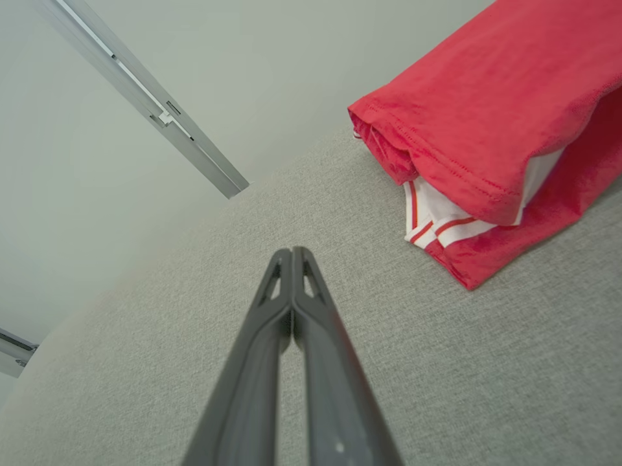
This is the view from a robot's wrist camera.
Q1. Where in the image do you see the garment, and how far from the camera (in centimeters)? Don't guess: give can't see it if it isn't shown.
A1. column 514, row 110, 16.7 cm

